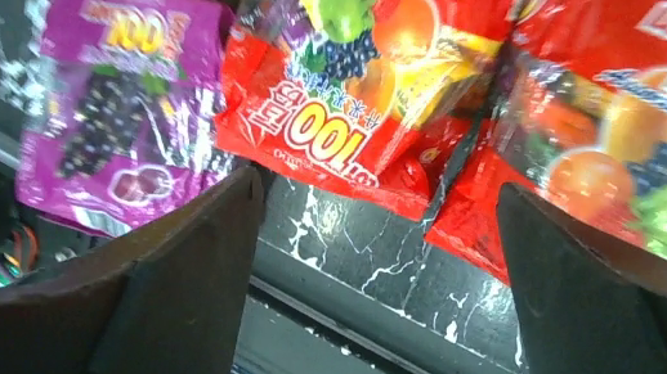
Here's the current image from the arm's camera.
To put the purple bag at (119, 149) at the image centre by turning the camera, should the camera turn right or left? Return JSON.
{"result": "left"}
Should a person facing the camera turn left to look at the purple bag at (119, 149)? Return JSON.
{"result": "no"}
